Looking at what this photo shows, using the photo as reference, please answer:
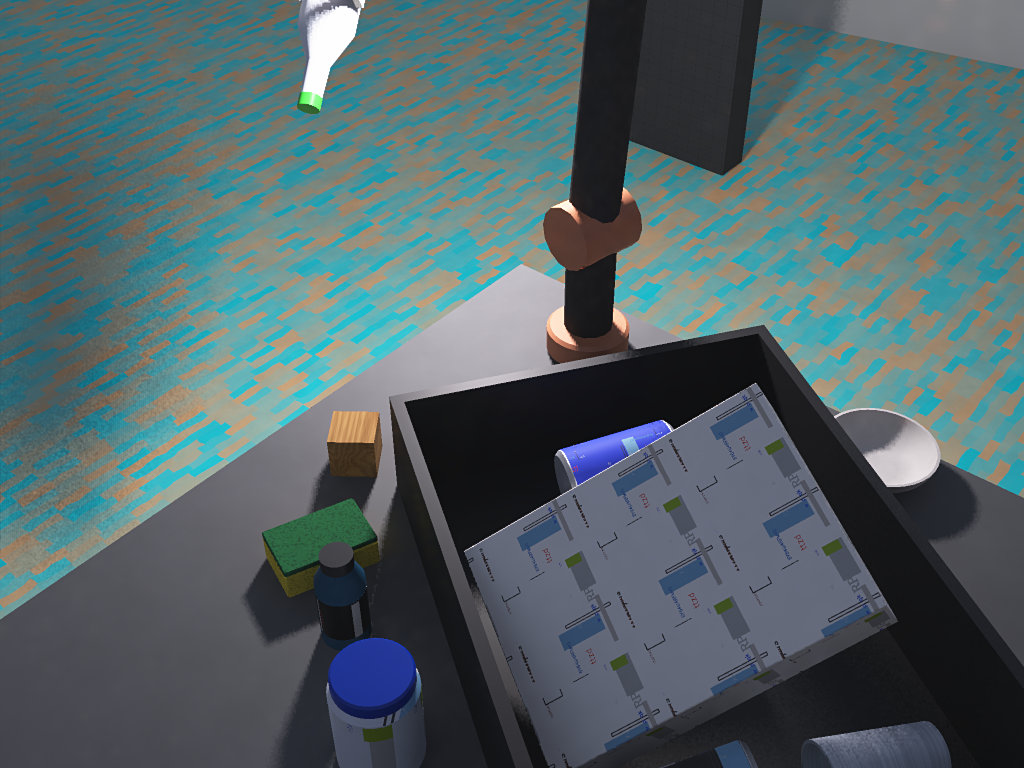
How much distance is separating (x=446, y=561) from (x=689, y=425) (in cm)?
23.2

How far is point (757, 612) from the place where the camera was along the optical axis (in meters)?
0.93

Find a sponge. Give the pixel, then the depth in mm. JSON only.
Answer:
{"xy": [310, 535], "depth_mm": 1163}

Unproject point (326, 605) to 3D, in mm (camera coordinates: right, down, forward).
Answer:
(-162, 193, 1065)

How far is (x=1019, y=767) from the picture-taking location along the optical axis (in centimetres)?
94.9

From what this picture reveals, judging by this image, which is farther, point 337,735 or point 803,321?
point 803,321

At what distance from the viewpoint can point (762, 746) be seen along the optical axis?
1.02 metres

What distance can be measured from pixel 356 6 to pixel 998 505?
0.99 meters

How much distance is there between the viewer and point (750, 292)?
8.402ft

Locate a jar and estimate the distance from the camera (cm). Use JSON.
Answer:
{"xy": [376, 706], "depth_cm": 92.7}

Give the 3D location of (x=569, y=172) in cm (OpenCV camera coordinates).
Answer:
(13.9, -51.1, 294.7)

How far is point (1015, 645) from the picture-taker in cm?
110.3

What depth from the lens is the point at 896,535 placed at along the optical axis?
106.6 centimetres

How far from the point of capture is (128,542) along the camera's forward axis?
120.5 centimetres

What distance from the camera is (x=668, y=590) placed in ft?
3.15

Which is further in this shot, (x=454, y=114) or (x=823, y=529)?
(x=454, y=114)

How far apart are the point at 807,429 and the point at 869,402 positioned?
45.50 inches

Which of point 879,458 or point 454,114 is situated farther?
point 454,114

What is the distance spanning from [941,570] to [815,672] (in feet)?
0.49
